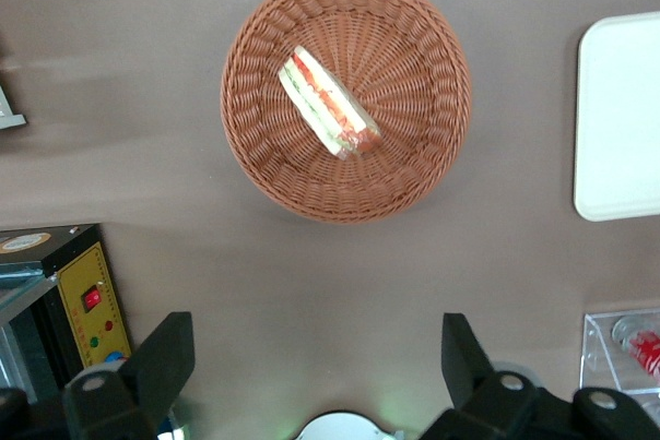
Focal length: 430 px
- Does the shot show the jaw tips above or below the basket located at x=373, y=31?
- Below.
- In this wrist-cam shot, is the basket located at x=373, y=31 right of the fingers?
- Yes.
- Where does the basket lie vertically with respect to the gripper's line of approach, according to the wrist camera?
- 7 inches up.
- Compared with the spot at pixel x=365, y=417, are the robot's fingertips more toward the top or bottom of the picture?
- Top.
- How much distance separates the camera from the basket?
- 20 inches.
